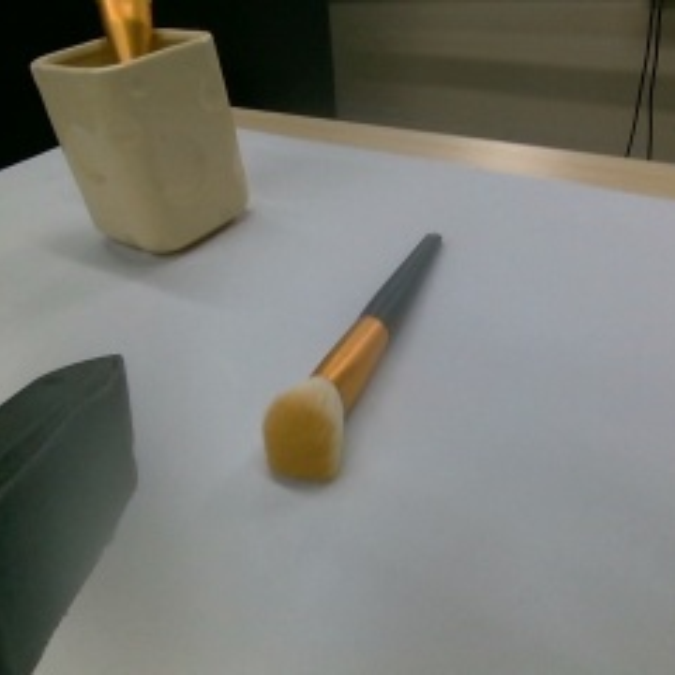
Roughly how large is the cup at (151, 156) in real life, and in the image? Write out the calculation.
Real size ≈ 10.2 cm
Edges: (124, 61), (177, 248)
Size in the image = √((177 − 124)² + (248 − 61)²) = 194 px
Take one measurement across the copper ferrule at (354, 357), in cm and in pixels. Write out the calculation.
Real size ≈ 1.9 cm
Edges: (337, 343), (373, 373)
Size in the image = √((373 − 337)² + (373 − 343)²) = 47 px
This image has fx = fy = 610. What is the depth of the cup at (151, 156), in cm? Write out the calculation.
Depth = focal length × real size / size in the image = 610 × 10.2 / 194 = 32.1 cm
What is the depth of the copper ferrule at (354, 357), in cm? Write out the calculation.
Depth = focal length × real size / size in the image = 610 × 1.9 / 47 = 24.7 cm
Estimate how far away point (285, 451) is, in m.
0.21
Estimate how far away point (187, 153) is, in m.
0.34
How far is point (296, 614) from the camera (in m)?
0.18
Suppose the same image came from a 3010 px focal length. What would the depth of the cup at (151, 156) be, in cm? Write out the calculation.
Depth = focal length × real size / size in the image = 3010 × 10.2 / 194 = 158.3 cm
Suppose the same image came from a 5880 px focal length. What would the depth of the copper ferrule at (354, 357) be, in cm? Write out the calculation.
Depth = focal length × real size / size in the image = 5880 × 1.9 / 47 = 237.7 cm
